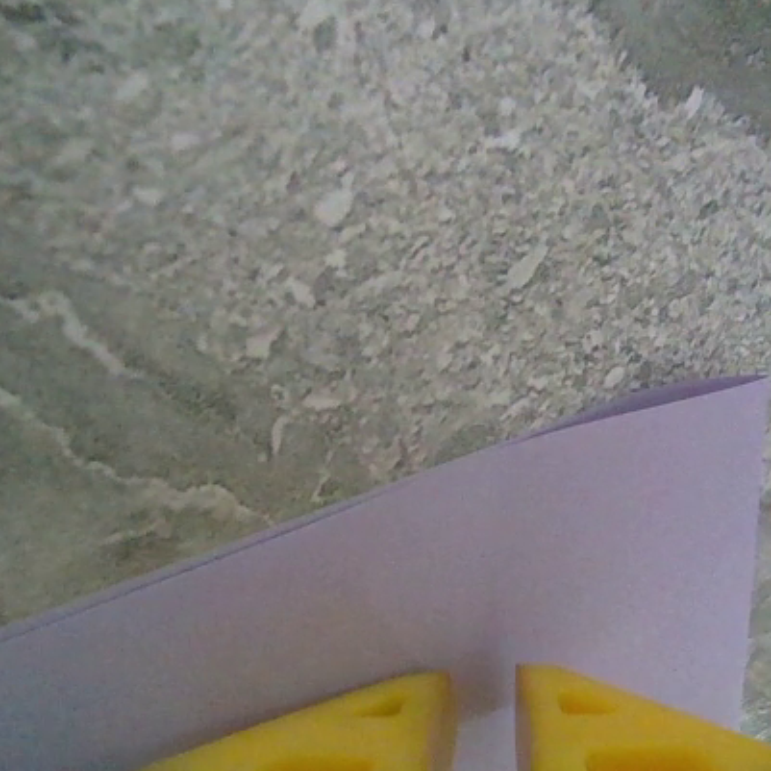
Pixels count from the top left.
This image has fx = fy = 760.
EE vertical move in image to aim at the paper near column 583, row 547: up
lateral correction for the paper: right
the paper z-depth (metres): 0.099
